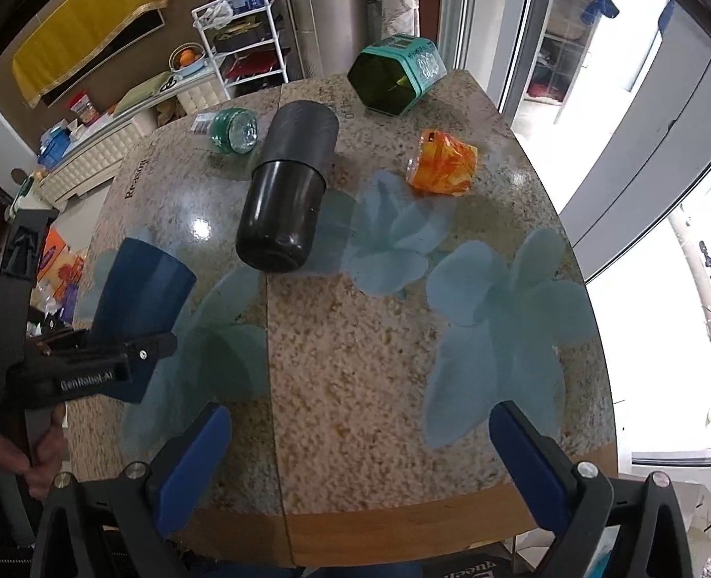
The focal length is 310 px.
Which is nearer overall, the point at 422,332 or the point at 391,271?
the point at 422,332

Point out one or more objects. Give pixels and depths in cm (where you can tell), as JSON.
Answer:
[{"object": "black tumbler", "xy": [287, 191], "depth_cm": 25.0}, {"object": "green hexagonal tin", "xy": [395, 75], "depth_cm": 30.4}, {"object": "orange cup", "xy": [443, 163], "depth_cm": 26.2}, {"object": "green-labelled clear bottle", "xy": [234, 130]}]

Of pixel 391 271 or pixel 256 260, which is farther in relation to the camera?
pixel 391 271

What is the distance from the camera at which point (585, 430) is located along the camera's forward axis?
0.206 metres

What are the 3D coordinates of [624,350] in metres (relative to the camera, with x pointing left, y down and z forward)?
(-0.782, 0.156, 0.627)

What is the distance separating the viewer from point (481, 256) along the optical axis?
0.282m

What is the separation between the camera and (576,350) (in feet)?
0.776

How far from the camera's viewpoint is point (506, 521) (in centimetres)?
18.4

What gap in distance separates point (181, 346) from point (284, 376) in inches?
4.67

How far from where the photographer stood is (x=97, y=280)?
32.1cm

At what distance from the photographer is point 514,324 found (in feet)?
0.829

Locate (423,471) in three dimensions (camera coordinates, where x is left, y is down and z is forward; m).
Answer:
(-0.054, 0.146, 0.212)

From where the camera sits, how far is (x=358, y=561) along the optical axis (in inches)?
7.20

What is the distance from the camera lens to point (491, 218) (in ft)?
0.978

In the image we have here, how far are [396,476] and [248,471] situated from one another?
0.128 metres

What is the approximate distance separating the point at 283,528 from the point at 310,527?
0.081 ft

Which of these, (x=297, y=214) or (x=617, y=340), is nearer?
(x=297, y=214)

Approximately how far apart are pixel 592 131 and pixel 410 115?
1972mm
